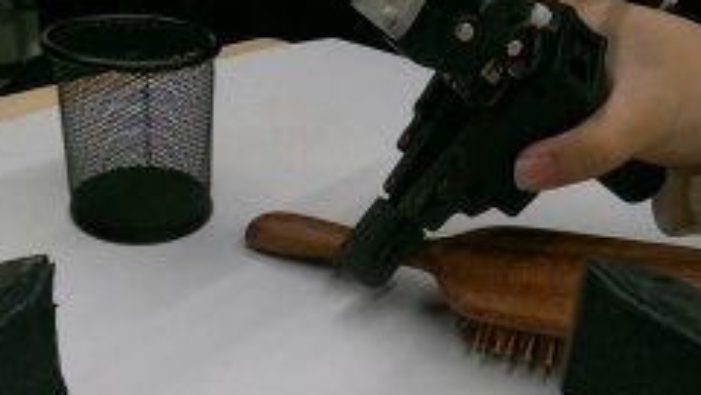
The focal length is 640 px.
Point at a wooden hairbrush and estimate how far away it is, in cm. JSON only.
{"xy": [506, 267], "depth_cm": 28.4}
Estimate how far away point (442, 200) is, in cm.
26.4
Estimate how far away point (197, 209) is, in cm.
35.4
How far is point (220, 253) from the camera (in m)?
0.344
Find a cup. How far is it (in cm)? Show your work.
Position in the image: (135, 191)
Endpoints: (129, 16), (129, 241)
Span in pixels = 241 - 16 = 225 px
Physical span ≈ 12.5 cm
Depth = focal length · physical span / span in pixels = 640 · 12.5 / 225 = 35.6 cm
